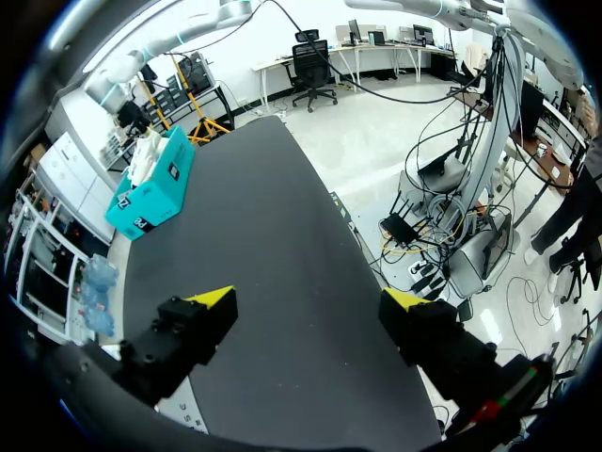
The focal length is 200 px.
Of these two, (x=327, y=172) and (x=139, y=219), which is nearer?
(x=139, y=219)

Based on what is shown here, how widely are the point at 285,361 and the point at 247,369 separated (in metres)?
0.072

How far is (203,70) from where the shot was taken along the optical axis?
1.835 metres

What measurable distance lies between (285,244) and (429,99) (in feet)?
10.576

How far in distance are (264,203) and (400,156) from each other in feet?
5.034

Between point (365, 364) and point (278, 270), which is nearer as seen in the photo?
point (365, 364)

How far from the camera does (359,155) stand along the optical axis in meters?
1.650

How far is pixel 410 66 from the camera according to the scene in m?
2.826

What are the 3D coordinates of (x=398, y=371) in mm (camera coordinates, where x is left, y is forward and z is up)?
(-141, 212, -227)

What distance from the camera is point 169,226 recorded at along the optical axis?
0.508 metres

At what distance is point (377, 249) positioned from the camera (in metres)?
1.010

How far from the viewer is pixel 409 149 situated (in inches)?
62.76

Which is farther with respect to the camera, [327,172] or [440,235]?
[327,172]

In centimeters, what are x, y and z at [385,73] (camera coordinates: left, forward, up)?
(-155.7, 284.8, 288.3)

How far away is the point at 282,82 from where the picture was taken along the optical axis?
8.985ft

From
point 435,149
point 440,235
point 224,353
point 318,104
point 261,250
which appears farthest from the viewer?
point 318,104

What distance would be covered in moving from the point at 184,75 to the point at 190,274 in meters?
2.855

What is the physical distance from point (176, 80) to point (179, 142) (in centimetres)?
241.0

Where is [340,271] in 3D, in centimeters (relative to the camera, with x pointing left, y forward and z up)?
(-6.1, 33.0, -8.6)

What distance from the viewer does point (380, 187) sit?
1.393 meters

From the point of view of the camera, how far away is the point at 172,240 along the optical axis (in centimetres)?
47.1

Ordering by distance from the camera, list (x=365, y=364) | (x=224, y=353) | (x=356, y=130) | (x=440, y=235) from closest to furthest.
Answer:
(x=365, y=364), (x=224, y=353), (x=440, y=235), (x=356, y=130)

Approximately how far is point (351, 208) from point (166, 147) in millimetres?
1151
